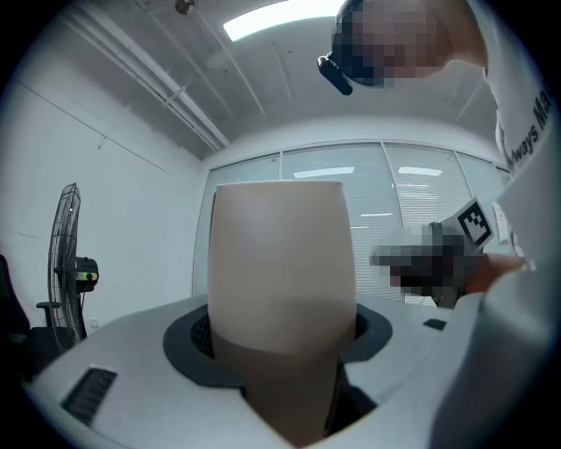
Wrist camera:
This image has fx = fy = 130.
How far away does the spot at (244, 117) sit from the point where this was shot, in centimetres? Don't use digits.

two hundred two centimetres

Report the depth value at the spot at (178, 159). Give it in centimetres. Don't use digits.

one hundred fifty-nine centimetres

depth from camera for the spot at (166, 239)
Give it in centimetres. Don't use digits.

one hundred forty centimetres

